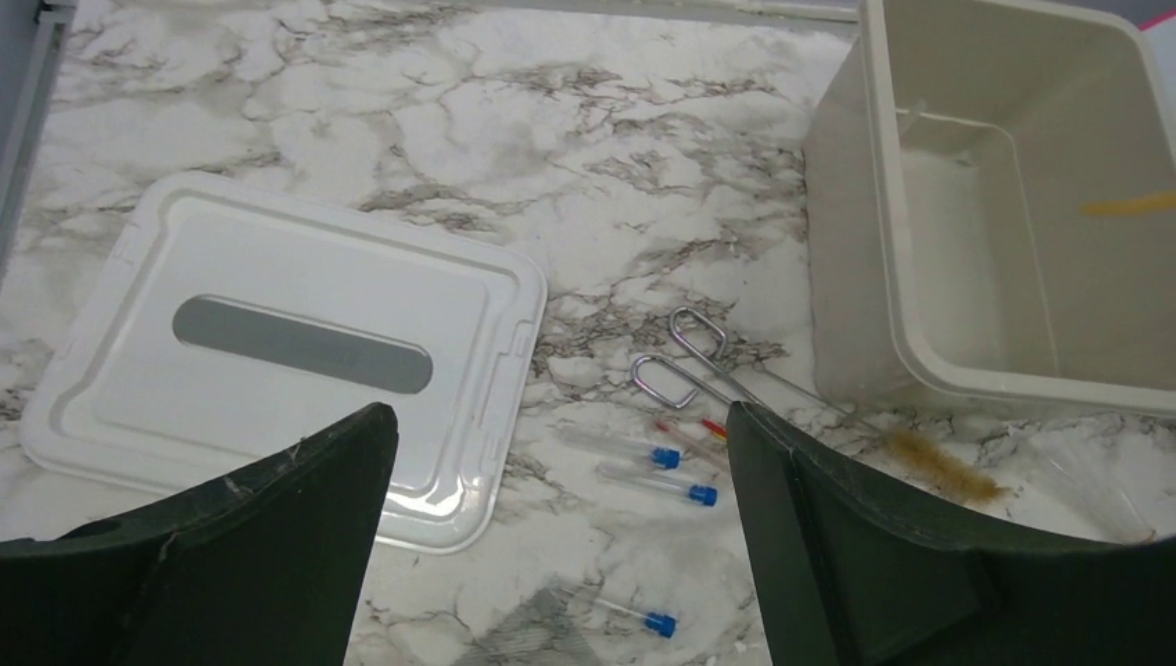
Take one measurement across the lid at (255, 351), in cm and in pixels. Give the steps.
Actual span: about 28.8 cm
Edge pixels: (83, 309), (515, 416)
Span in pixels = sqrt((515 - 83)^2 + (416 - 309)^2) = 445 px
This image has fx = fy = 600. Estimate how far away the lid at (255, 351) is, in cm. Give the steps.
Distance = focal length * actual span / span in pixels = 600 * 28.8 / 445 = 38.8 cm
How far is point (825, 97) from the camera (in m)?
0.47
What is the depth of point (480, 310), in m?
0.42
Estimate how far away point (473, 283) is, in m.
0.43
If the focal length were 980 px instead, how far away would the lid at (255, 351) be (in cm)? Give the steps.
Distance = focal length * actual span / span in pixels = 980 * 28.8 / 445 = 63.4 cm
